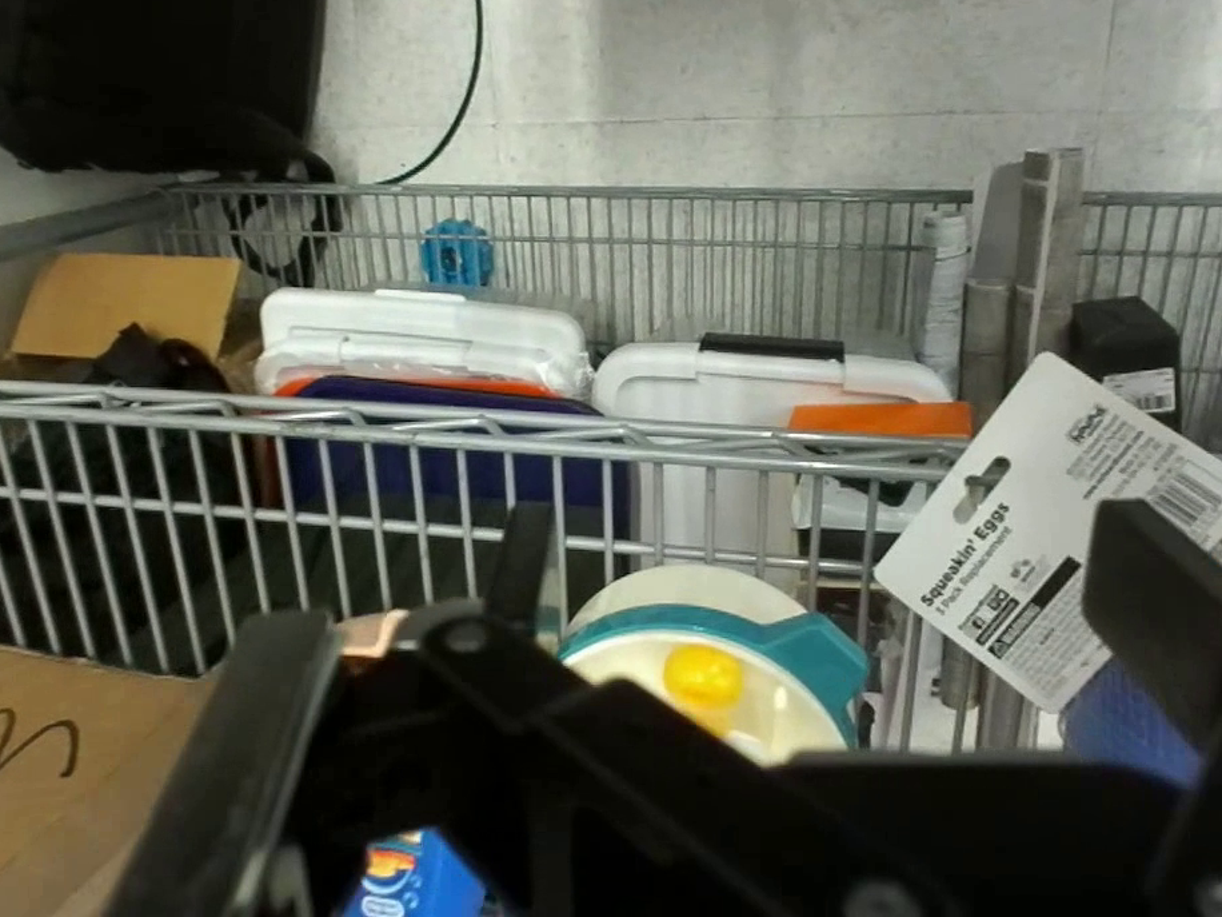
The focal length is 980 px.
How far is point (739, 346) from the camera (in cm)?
78.6
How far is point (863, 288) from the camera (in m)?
0.959
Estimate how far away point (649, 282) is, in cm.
99.9
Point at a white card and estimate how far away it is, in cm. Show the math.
Location: (982, 565)
Edge pixels: (974, 654), (1153, 421)
Size in the image = sqrt((1153 - 974)^2 + (654 - 421)^2) = 294 px
True size ≈ 9.8 cm
Distance from the camera = focal length * true size / size in the image = 980 * 9.8 / 294 = 32.7 cm
